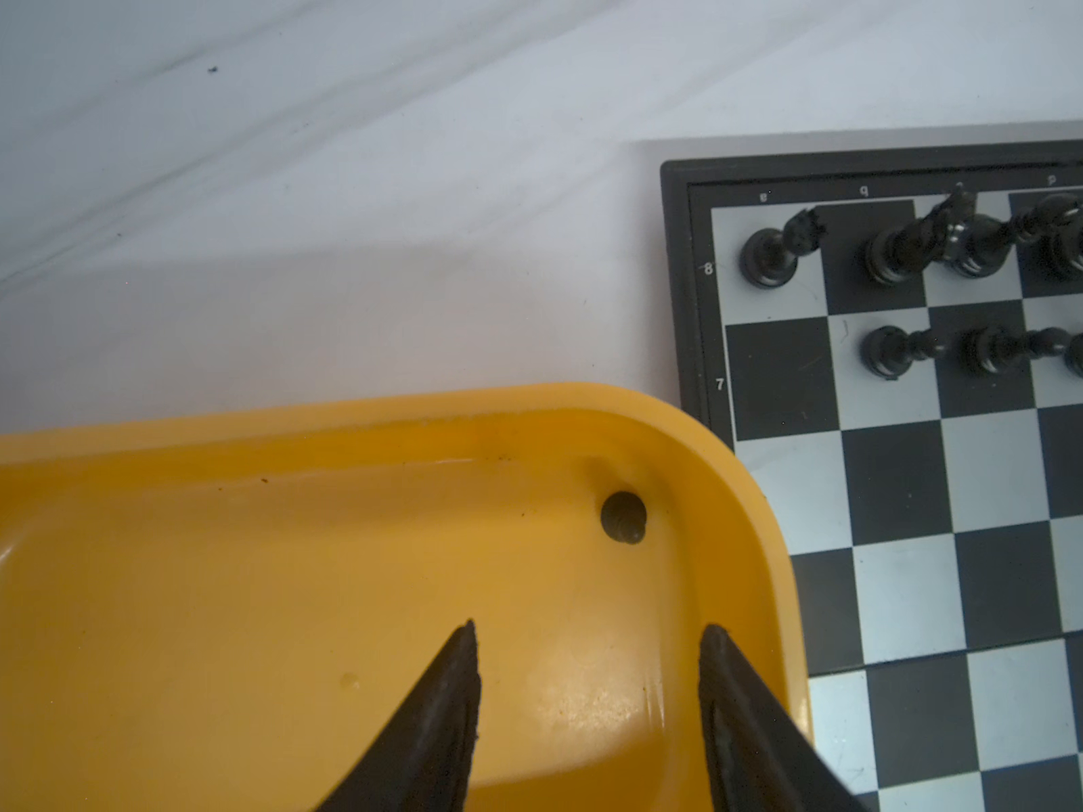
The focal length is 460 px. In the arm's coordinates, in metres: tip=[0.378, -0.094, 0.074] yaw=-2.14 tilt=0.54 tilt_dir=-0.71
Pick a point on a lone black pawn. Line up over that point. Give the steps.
Lone black pawn: pixel (625, 517)
Going straight down, the gripper lands at: (571, 566)
Error right in the picture ≈ 0.018 m
Error up in the picture ≈ 0.017 m
Picture right, in the arm's axes = (cos(yaw), sin(yaw)) = (cos(-2.14), sin(-2.14)) = (-0.539, -0.842)
Picture up, in the arm's axes = (-sin(yaw), cos(yaw)) = (0.842, -0.539)
Move = error right × picture right + error up × picture up = 0.018 × (-0.539, -0.842) + 0.017 × (0.842, -0.539) = (0.005, -0.024) m
New position = tip + move = (0.378, -0.094) + (0.005, -0.024) = (0.383, -0.118) m
Distance to move = √(0.005² + (-0.024)²) = 0.025 m
Already lined up (within 0.02 m)? 0.025 ≥ 0.02, so no
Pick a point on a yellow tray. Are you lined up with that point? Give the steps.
Yellow tray: pixel (228, 435)
Going straight down, the gripper lands at: (571, 566)
Error right in the picture ≈ -0.071 m
Error up in the picture ≈ 0.044 m
Picture right, in the arm's axes = (cos(yaw), sin(yaw)) = (cos(-2.14), sin(-2.14)) = (-0.539, -0.842)
Picture up, in the arm's axes = (-sin(yaw), cos(yaw)) = (0.842, -0.539)
Move = error right × picture right + error up × picture up = -0.071 × (-0.539, -0.842) + 0.044 × (0.842, -0.539) = (0.075, 0.036) m
New position = tip + move = (0.378, -0.094) + (0.075, 0.036) = (0.453, -0.058) m
Distance to move = √(0.075² + 0.036²) = 0.083 m
Lined up (within 0.02 m)? 0.083 ≥ 0.02, so no
